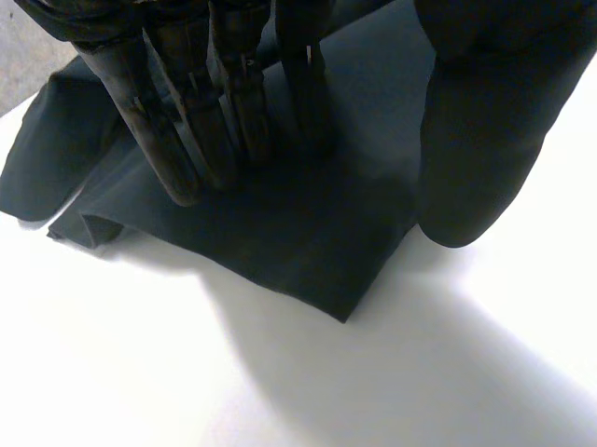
1. Check whether the distance from the camera to pixel x=35, y=209 exceeds 100 millimetres. (Y/N)
Y
2. What distance is pixel x=14, y=93 from the camera at (mm)?
612 millimetres
3. How far into the scene is pixel x=68, y=53, counting from the camera (mm)?
628 millimetres
4. At what distance from the camera does pixel x=33, y=27 appear (mm)?
590 millimetres
